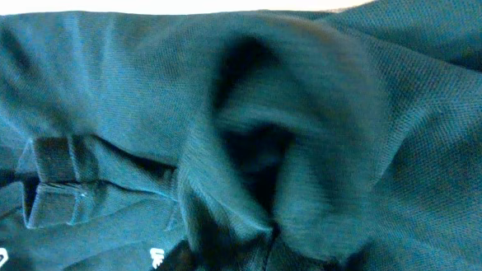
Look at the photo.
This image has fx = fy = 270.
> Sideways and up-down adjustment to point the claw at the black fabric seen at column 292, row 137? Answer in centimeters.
right by 1.3; up by 3.7
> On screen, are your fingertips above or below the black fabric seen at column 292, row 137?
below
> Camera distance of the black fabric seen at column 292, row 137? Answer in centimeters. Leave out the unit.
9.0
